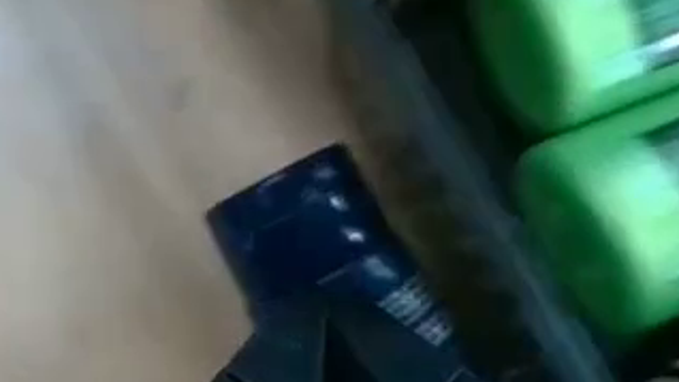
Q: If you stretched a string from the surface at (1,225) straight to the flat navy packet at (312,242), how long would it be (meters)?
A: 0.056
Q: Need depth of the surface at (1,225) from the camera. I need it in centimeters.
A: 11.6
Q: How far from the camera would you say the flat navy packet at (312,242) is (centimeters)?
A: 10.4
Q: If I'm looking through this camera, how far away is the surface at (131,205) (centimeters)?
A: 12.1
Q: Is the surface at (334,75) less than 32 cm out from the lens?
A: yes
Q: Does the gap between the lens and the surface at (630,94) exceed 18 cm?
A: no
